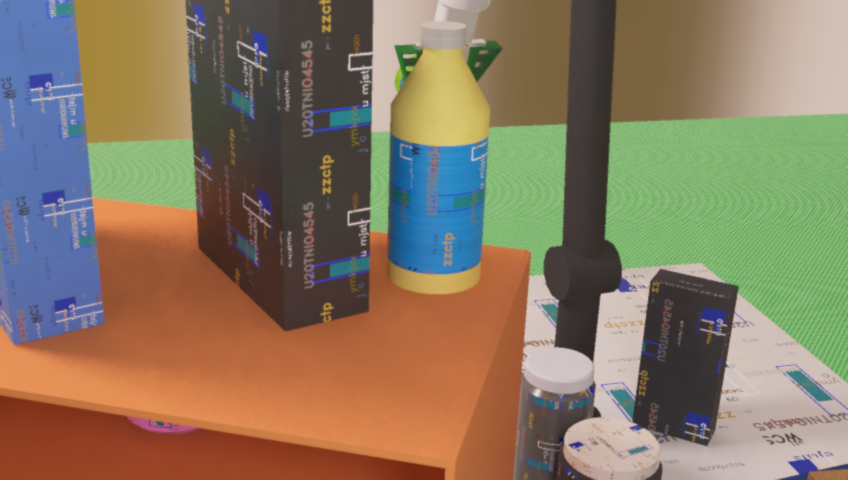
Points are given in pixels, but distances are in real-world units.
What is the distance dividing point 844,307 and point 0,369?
133.32 inches

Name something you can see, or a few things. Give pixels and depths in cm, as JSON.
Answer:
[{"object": "bottle", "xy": [437, 169], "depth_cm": 69.5}]

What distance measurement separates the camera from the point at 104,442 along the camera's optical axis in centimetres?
79.0

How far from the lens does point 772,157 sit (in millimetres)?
5119

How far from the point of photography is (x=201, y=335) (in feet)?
2.171

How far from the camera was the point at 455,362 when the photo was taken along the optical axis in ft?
2.101

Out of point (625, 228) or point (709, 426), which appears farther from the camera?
point (625, 228)

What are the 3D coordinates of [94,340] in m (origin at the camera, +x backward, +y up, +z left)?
(-0.651, -0.063, 0.206)

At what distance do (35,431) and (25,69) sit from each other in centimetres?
33.0

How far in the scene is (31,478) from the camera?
0.745m

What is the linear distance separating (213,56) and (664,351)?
0.580 meters

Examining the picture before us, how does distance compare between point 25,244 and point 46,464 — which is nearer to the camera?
point 25,244

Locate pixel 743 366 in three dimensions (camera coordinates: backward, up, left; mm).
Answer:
(-1231, -149, -378)

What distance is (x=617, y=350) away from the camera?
1258mm

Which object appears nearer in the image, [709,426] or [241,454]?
[241,454]

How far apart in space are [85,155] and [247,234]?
0.393ft

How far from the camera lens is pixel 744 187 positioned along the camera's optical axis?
15.364 feet

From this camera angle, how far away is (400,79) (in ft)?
4.263
